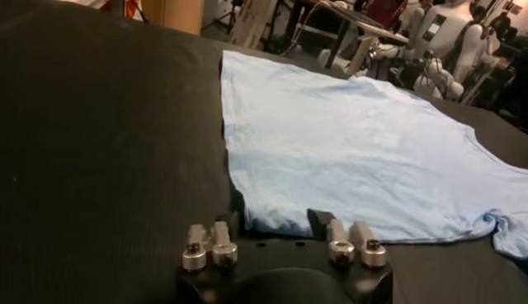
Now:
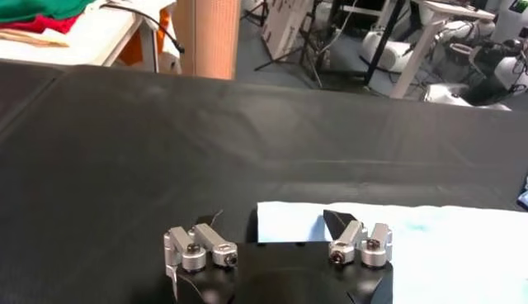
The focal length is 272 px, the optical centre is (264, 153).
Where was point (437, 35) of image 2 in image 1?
[371, 53]
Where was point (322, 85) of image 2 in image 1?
hidden
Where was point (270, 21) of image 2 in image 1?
[235, 29]
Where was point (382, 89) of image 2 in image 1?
hidden
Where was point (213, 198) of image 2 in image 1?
[157, 73]
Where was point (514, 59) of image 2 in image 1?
[426, 78]
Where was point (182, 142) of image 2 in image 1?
[142, 50]
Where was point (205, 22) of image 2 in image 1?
[172, 16]
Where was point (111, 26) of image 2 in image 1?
out of view
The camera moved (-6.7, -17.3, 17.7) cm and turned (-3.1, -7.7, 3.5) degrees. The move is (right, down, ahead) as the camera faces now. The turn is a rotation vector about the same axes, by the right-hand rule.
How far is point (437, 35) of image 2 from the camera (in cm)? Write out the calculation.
Same point in image 1: (371, 53)
Lens distortion: small
With the camera's turn undone = (371, 53) rotated by (3.1, 7.7, -3.5) degrees = (411, 21)
Shift in x = 411 - 437 = -26 px
Pixels from centre = 411 - 264 = 147 px
Depth = (focal length · move right - pixels from centre · move ahead) / shift = (272 · (-6.7) - 147 · 17.7) / (-26) = (-1822.4 - 2601.9) / (-26) = -4424.3 / (-26) = 170.2 cm
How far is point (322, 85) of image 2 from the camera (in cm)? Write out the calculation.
Same point in image 1: hidden, so can't triangulate
Depth by eye ≈ 219.2 cm
